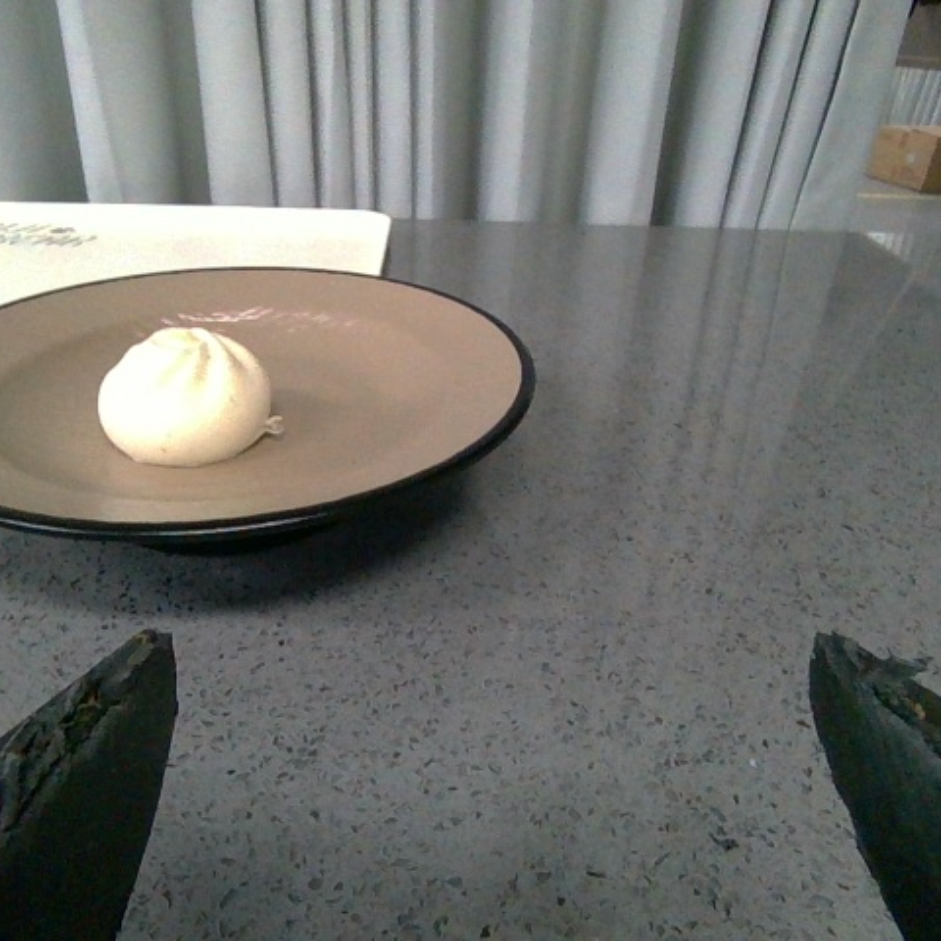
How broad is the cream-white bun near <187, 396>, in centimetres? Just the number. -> 6
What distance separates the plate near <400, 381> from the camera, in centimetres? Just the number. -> 31
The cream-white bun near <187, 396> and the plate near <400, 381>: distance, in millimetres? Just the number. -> 94
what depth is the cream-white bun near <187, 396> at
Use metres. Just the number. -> 0.25
